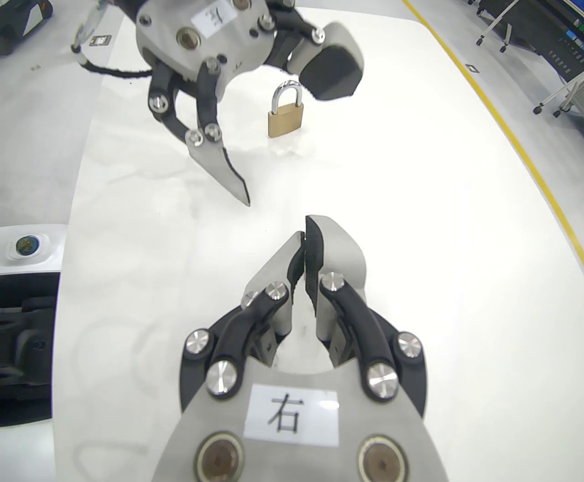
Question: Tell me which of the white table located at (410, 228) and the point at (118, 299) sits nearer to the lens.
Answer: That's the point at (118, 299).

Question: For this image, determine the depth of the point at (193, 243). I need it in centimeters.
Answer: Roughly 20.2 cm.

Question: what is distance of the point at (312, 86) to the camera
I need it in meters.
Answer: Roughly 0.173 m.

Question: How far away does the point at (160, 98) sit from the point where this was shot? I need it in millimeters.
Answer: It's 110 mm away.

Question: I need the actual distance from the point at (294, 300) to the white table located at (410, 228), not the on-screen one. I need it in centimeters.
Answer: About 14.7 cm.

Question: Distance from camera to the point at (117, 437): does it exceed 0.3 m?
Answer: no

